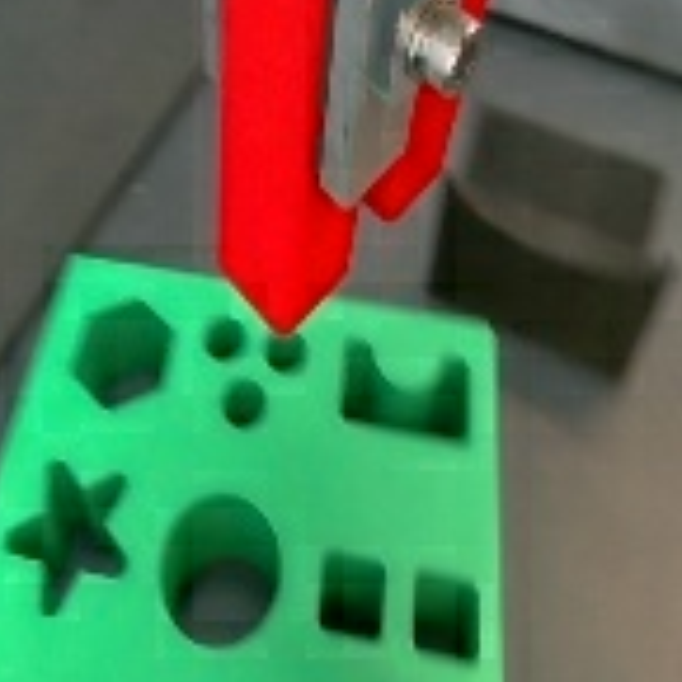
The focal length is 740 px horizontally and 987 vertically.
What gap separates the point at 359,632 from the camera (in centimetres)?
35.7

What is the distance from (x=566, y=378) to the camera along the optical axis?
444 mm

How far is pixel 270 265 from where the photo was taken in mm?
166

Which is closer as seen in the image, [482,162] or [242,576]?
[242,576]

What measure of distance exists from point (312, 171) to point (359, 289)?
31.9cm

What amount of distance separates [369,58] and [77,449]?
269mm

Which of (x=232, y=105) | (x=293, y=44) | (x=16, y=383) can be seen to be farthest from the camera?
(x=16, y=383)

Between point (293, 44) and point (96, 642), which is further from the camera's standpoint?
point (96, 642)

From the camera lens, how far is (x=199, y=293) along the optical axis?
1.282 ft

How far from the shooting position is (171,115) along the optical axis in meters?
0.52

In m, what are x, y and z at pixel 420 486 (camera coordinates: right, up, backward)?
(0.035, -0.049, -0.348)

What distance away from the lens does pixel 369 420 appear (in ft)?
1.33

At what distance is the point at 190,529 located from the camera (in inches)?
13.54

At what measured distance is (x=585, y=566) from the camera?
39.1 centimetres

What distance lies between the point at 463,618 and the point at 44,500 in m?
0.19

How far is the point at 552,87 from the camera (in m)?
0.56

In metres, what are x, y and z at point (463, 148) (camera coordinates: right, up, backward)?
(0.086, 0.103, -0.528)

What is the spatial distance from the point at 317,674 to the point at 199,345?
0.14 meters

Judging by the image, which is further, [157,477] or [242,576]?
[242,576]

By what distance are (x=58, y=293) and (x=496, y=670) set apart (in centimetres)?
29.8

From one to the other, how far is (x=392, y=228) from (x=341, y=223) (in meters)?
0.33

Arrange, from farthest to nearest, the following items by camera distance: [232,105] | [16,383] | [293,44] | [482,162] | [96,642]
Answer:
[482,162] → [16,383] → [96,642] → [232,105] → [293,44]

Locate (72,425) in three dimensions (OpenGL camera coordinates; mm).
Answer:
(-130, -31, -349)
